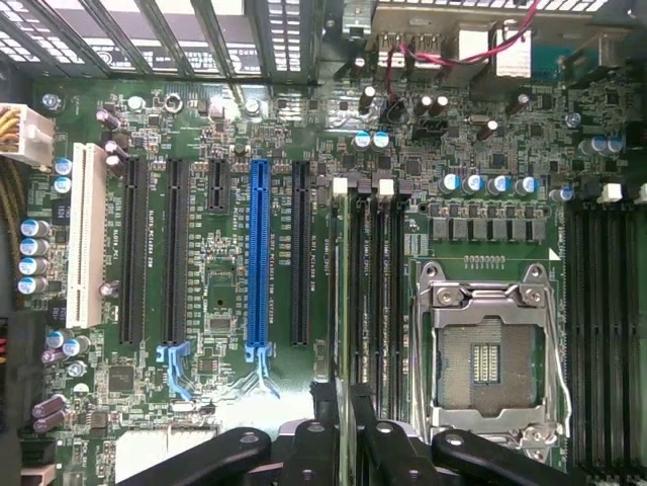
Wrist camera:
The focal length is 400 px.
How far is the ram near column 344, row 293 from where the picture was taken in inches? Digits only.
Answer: 7.9
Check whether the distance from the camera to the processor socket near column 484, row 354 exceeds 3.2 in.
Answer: Yes.
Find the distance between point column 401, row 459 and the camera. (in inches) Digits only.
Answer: 3.3
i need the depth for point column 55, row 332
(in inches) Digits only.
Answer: 7.4
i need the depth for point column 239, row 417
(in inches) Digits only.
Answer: 7.8
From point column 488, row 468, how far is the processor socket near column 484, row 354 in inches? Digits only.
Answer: 5.1
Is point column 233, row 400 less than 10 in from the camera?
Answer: Yes.
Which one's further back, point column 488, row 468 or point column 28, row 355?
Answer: point column 28, row 355
